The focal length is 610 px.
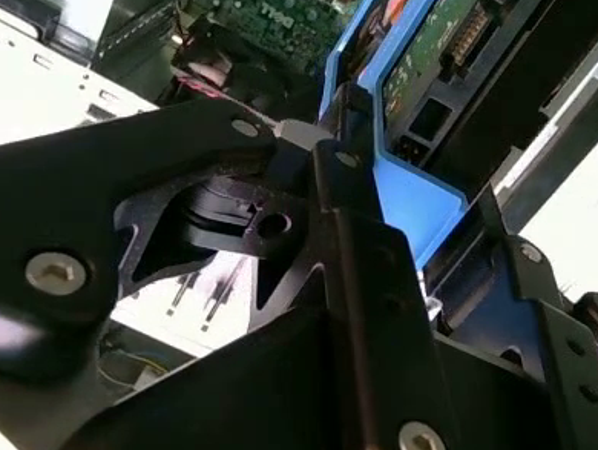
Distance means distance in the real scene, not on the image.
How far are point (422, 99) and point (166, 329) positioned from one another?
1.918ft

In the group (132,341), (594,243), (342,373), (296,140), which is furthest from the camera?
(132,341)

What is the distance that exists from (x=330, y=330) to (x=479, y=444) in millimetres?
24

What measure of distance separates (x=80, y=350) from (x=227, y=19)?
42.7 cm

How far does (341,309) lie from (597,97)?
10.67 inches

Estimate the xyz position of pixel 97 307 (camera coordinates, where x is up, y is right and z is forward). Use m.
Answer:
(-0.009, -0.022, 0.070)

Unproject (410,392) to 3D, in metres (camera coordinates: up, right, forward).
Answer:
(-0.020, 0.013, 0.072)

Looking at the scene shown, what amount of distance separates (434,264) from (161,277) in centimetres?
6.4

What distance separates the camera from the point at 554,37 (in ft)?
0.40

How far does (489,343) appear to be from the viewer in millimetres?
114

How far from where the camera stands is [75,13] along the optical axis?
33.2cm

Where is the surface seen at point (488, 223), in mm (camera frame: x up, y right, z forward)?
(0, 43, 134)

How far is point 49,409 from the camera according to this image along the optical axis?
69 mm

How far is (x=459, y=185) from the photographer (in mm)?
141

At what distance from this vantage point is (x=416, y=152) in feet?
0.46

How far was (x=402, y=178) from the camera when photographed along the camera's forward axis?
0.13 meters

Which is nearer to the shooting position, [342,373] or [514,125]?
[342,373]

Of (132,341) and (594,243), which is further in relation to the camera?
(132,341)

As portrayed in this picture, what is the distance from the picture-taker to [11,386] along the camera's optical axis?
70mm

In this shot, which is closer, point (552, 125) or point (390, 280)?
point (390, 280)

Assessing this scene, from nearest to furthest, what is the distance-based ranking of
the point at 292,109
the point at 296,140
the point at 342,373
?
the point at 342,373 → the point at 296,140 → the point at 292,109

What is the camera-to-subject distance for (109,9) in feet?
1.08

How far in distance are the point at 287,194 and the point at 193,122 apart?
2.1 centimetres
